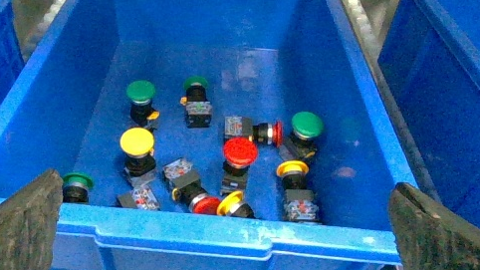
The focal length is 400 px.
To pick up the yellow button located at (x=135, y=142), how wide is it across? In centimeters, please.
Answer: about 3.9 cm
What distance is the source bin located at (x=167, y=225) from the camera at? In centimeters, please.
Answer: about 27.6 cm
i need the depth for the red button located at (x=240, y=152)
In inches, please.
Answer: about 18.1 in
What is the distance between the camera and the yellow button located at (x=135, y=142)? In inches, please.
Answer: about 18.3 in
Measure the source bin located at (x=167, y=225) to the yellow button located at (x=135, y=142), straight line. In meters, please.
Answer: about 0.196 m
